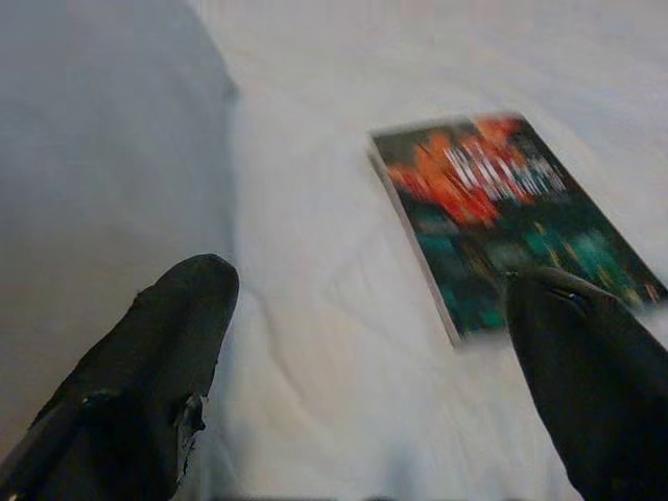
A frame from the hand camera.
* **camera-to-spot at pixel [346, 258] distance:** 27.9cm
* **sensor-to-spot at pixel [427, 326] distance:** 25.1cm
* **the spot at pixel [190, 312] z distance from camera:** 7.6cm
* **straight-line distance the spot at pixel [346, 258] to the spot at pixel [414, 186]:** 9.0cm
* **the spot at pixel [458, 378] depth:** 23.2cm
